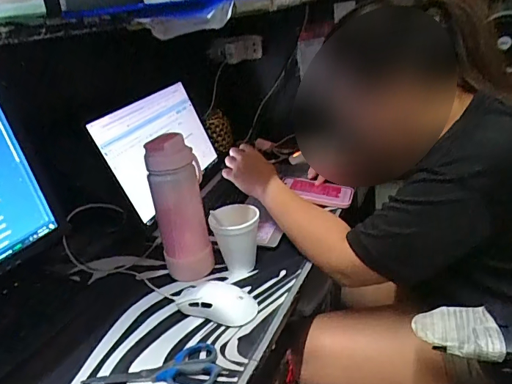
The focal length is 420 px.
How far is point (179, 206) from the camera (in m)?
0.60
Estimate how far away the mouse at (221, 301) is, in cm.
57.7
